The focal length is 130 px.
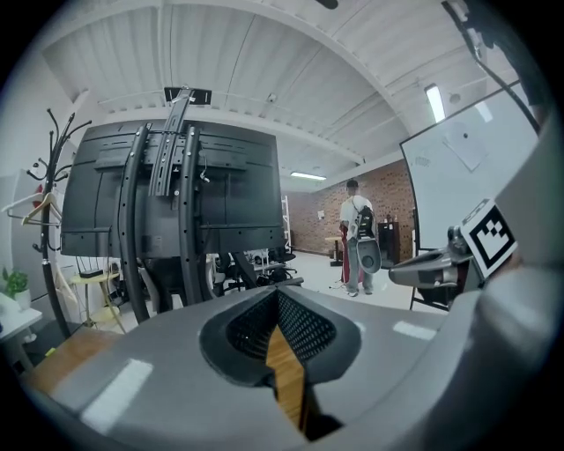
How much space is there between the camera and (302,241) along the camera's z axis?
16.213ft

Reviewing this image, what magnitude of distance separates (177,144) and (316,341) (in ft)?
2.089

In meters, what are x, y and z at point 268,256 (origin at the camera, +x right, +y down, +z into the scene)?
(-0.236, 0.745, 2.886)

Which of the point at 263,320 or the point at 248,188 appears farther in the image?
the point at 248,188

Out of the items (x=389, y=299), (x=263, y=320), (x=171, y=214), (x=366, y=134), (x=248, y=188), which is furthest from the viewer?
(x=366, y=134)

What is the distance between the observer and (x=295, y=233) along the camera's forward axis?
522.7 centimetres

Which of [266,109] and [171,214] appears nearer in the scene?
[171,214]

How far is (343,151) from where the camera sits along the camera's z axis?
266.2 centimetres

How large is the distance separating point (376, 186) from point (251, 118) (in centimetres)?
322.9

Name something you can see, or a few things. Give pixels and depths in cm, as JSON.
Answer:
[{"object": "stand", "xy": [188, 203], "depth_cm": 36.3}]

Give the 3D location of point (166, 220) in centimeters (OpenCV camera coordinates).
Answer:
(-40.5, -0.9, 39.3)

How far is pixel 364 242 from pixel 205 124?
1.919 m

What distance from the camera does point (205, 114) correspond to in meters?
1.387

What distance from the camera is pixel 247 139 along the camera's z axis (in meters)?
0.617

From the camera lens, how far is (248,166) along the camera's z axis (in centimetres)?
60.3

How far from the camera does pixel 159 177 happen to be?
35.2 cm

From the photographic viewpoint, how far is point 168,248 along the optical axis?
38.6cm

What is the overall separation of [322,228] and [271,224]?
3.908 metres
